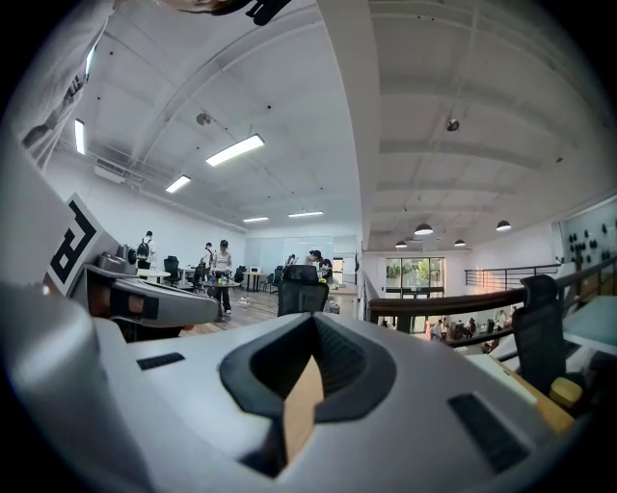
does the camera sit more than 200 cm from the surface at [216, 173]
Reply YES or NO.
YES

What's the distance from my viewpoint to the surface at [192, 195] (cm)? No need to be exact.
Close to 403 cm.

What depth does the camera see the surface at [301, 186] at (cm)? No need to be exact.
It's 454 cm away.

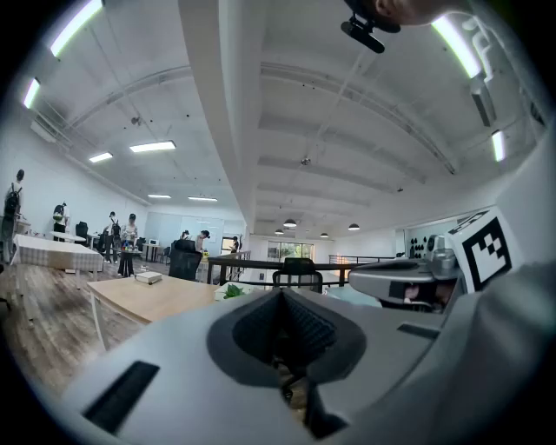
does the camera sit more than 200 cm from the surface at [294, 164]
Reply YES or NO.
YES

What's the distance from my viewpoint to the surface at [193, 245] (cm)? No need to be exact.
Close to 181 cm.

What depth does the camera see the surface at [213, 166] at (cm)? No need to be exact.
It's 396 cm away.

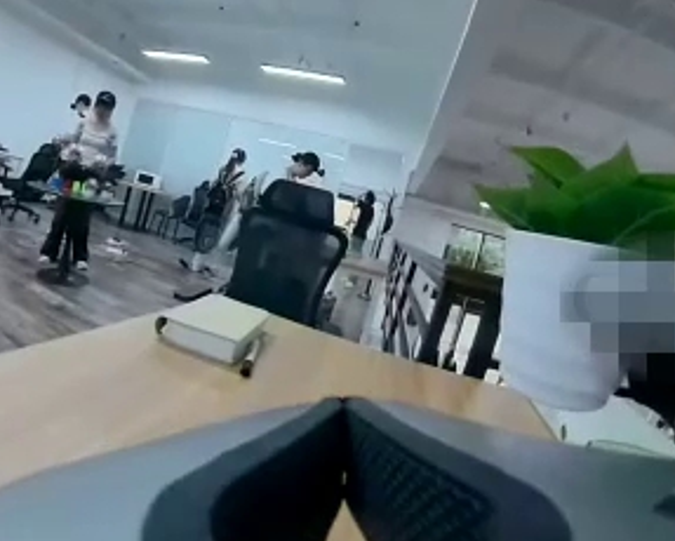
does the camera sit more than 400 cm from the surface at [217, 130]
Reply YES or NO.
YES

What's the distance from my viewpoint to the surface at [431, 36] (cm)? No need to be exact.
Close to 393 cm.

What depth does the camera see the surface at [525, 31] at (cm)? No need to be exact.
It's 313 cm away.

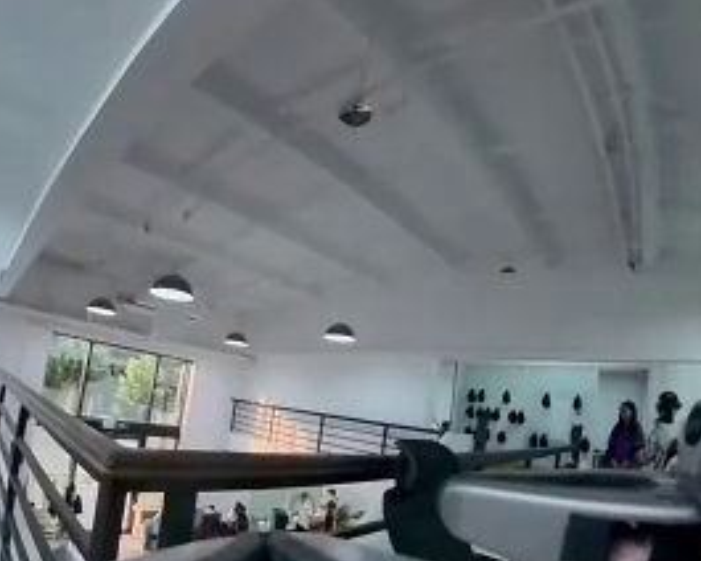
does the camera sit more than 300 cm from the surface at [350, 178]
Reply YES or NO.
YES

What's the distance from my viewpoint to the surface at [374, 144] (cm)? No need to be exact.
Close to 402 cm.

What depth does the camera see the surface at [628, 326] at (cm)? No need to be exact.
It's 528 cm away.

